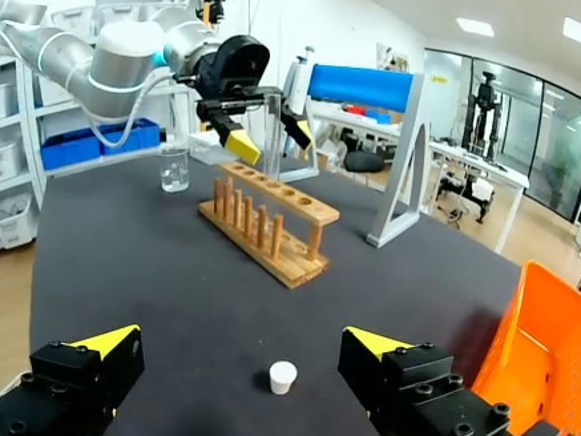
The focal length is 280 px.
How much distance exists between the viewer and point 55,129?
158.4 cm

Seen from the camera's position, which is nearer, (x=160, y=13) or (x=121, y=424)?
(x=121, y=424)

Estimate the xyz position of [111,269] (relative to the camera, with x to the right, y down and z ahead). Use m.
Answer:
(-0.235, 0.067, 0.312)

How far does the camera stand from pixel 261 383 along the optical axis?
0.210m

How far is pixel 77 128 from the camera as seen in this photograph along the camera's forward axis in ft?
5.672

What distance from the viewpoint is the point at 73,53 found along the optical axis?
12.63 inches

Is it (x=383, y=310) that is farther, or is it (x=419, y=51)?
(x=419, y=51)

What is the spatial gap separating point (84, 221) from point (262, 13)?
2.978 metres

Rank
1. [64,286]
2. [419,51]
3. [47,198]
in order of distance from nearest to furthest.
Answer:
1. [64,286]
2. [47,198]
3. [419,51]

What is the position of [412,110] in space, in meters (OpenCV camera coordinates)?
(0.185, -0.157, 0.366)

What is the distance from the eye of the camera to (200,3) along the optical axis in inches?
57.67

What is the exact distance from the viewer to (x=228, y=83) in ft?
1.084

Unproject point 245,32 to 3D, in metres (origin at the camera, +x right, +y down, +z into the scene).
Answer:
(-0.376, -1.894, 2.381)

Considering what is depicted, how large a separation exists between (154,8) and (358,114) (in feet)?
5.900

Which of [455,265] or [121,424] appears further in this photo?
[455,265]

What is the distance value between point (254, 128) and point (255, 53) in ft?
9.078

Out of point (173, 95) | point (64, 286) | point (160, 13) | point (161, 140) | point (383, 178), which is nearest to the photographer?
point (64, 286)

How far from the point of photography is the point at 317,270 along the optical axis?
0.349 metres

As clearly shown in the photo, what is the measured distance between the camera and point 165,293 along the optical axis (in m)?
0.291

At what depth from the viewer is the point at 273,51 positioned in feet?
8.859

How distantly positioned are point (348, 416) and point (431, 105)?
20.804ft

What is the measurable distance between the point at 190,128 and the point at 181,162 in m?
1.612

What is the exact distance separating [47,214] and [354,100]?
63.2cm
